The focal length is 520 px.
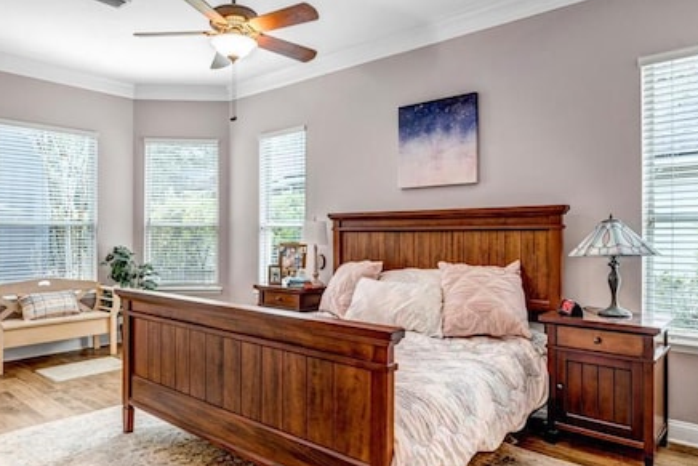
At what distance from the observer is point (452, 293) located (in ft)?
11.4

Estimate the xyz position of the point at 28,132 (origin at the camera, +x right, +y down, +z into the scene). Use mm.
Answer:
(-3303, -1037, 5077)

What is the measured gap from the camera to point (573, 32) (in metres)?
3.65

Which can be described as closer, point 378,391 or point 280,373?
point 378,391

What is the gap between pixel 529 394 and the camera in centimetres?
306

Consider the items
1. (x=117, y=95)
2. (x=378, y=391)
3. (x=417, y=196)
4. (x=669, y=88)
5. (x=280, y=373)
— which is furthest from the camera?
(x=117, y=95)

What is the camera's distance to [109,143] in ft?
18.7

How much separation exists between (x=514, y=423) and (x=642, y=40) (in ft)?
8.16

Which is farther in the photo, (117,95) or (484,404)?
(117,95)

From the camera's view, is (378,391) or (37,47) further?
(37,47)

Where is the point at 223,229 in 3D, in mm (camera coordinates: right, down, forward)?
(-1504, -38, 6024)

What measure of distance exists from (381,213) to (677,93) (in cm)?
217

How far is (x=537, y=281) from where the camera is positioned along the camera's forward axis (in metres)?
3.61

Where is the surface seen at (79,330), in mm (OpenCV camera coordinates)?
(-2759, 996, 5056)

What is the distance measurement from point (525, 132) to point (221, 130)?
3.57 metres

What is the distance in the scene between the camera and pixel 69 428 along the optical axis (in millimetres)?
3233

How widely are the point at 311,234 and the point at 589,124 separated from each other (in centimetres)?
266

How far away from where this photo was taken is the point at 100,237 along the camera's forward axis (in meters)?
5.59

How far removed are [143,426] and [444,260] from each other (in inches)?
96.9

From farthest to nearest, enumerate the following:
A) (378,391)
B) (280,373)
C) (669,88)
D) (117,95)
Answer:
(117,95) > (669,88) > (280,373) > (378,391)

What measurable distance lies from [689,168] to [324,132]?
2982 mm

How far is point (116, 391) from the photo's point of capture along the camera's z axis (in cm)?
405

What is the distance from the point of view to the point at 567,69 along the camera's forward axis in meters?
3.67
